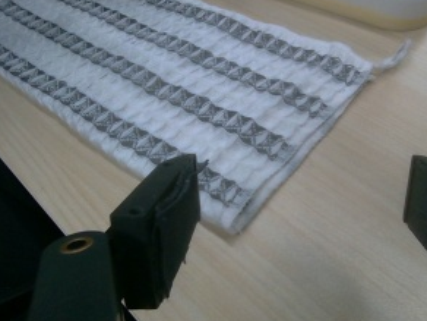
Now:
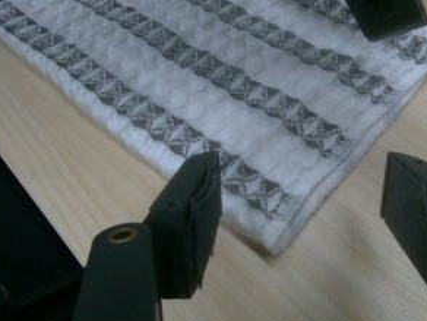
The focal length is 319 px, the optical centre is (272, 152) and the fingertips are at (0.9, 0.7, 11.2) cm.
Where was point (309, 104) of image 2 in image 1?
[259, 121]
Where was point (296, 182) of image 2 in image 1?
[248, 179]
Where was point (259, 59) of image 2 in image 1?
[222, 90]
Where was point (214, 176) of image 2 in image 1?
[186, 180]
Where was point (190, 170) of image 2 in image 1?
[162, 175]
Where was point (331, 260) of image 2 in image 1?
[281, 239]
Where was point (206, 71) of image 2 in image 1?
[180, 101]
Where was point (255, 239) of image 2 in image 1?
[215, 223]
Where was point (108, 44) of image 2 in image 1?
[103, 85]
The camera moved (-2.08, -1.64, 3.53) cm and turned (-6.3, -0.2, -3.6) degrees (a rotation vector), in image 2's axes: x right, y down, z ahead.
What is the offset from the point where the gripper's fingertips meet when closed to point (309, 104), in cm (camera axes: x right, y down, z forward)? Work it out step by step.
In image 1: (259, 121)
Lens distortion: small
Without the rotation = (259, 121) rotated by (6.3, 0.2, 3.6) degrees = (263, 84)
Parallax in x = 263 - 309 = -46 px
Pixels from centre = 263 - 272 = -9 px
Depth = (focal length · move right - pixels from centre · move ahead) / parallax = (319 · (-2.08) - (-9) · 3.53) / (-46) = (-663.52 - (-31.77)) / (-46) = -631.75 / (-46) = 13.7 cm
Right of the camera = (x - centre x) · depth / focal length = (309 - 272) · 13.7 / 319 = 1.6 cm
Down from the camera = (y - centre y) · depth / focal length = (104 - 152) · 13.7 / 319 = -2.1 cm
Offset = (right, down, depth) - fingertips = (1.6, -2.1, 13.7) - (0.9, 0.7, 11.2) = (0.7, -2.8, 2.5) cm
Between the fingers? no
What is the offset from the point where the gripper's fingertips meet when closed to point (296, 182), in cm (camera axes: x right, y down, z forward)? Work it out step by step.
In image 1: (248, 179)
Lens distortion: small
Without the rotation = (248, 179) rotated by (6.3, 0.2, 3.6) degrees = (249, 142)
Parallax in x = 249 - 296 = -47 px
Pixels from centre = 249 - 272 = -23 px
Depth = (focal length · move right - pixels from centre · move ahead) / parallax = (319 · (-2.08) - (-23) · 3.53) / (-47) = (-663.52 - (-81.19)) / (-47) = -582.33 / (-47) = 12.4 cm
Right of the camera = (x - centre x) · depth / focal length = (296 - 272) · 12.4 / 319 = 0.9 cm
Down from the camera = (y - centre y) · depth / focal length = (182 - 152) · 12.4 / 319 = 1.2 cm
Offset = (right, down, depth) - fingertips = (0.9, 1.2, 12.4) - (0.9, 0.7, 11.2) = (0.0, 0.5, 1.2) cm
Between the fingers? maybe
